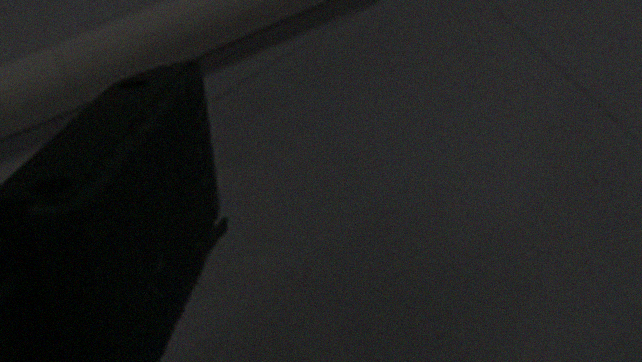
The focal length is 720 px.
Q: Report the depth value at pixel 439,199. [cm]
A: 13.5
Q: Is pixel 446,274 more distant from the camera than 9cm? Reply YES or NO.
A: YES
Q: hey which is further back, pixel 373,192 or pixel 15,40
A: pixel 15,40
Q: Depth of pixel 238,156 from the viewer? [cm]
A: 14.4
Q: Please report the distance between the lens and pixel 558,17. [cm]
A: 15.1
